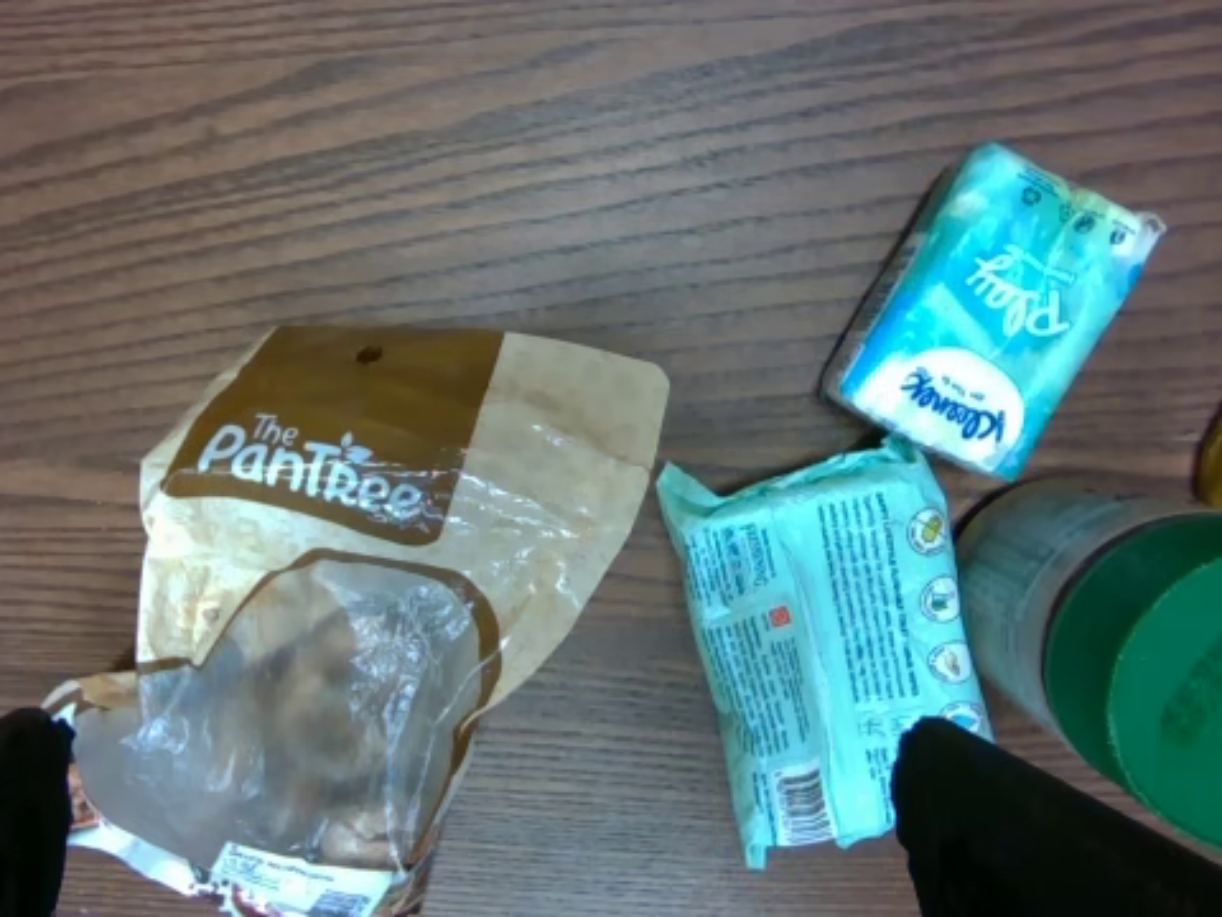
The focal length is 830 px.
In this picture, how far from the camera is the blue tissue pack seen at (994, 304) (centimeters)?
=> 21.0
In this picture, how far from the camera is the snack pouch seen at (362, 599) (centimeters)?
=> 21.7
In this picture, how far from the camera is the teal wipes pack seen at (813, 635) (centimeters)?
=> 22.7
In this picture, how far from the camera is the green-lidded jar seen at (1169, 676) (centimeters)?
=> 16.3
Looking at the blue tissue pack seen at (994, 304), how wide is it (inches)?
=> 2.1
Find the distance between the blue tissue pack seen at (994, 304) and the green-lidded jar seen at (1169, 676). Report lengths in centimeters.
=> 9.6
